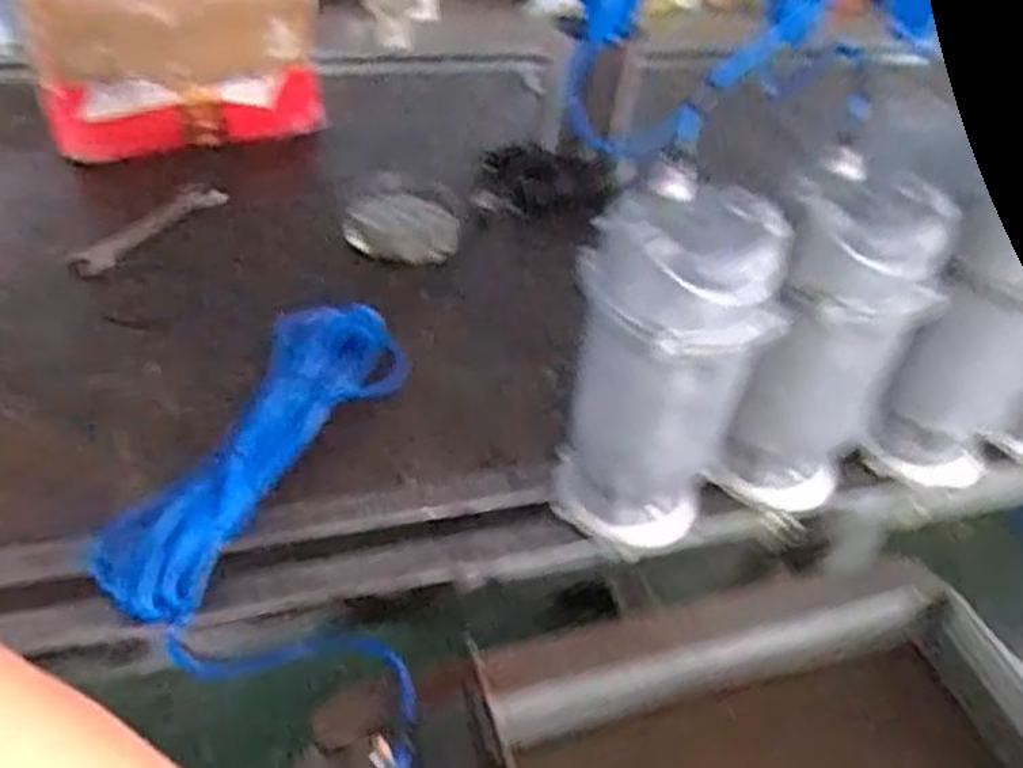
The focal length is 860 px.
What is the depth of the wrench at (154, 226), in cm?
103.9
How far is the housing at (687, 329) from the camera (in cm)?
68.9
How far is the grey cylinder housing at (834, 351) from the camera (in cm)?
73.1
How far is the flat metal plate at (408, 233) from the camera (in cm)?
106.5
